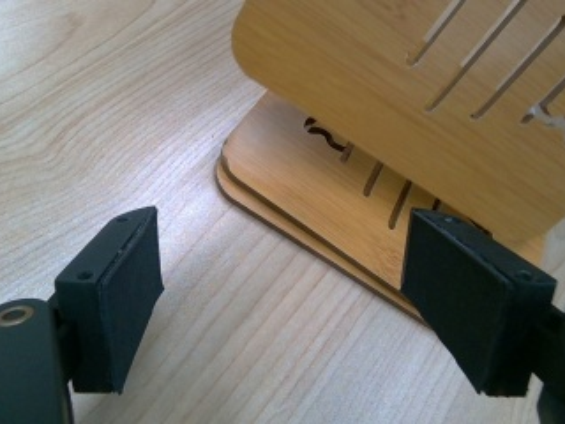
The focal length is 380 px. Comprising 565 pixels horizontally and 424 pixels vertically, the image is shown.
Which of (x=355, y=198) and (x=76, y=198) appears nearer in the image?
(x=76, y=198)

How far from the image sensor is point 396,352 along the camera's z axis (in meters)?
0.143

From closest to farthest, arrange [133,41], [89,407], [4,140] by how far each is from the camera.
[89,407] < [4,140] < [133,41]

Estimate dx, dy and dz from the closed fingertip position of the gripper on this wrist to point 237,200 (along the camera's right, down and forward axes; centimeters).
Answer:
(-1.6, -1.2, 2.8)

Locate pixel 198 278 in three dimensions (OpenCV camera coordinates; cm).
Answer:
(-2.9, 2.3, 12.9)

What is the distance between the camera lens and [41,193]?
0.122m

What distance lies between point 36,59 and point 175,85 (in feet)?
0.177

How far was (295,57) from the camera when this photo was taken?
0.417ft

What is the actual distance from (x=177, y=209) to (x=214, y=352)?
51 millimetres

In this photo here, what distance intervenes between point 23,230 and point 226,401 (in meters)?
0.084

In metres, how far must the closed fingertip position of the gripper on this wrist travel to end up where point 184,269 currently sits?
0.038

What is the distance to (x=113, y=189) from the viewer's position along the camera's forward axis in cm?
13.1

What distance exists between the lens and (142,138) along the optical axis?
14.3 centimetres

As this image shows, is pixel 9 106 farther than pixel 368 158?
No

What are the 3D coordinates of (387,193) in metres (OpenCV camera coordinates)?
(0.043, -0.008, 0.162)

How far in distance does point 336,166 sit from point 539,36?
2.96 inches

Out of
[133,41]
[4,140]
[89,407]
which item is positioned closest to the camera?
[89,407]

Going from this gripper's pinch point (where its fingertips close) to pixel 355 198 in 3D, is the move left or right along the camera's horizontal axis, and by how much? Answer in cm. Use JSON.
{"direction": "right", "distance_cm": 2.9}

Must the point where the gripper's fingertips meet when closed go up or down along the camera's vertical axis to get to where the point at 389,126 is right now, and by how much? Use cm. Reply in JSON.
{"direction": "up", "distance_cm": 3.8}

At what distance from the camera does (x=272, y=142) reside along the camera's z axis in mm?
153

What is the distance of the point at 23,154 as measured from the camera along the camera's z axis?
12.5cm

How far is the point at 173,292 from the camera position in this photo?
12.4cm

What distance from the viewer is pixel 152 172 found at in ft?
0.455

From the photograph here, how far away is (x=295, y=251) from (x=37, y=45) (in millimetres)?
130

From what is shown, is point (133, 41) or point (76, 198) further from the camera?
point (133, 41)

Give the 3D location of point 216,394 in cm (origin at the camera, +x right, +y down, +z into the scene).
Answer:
(-2.1, 5.7, 11.7)

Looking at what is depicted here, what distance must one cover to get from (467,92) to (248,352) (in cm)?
11.2
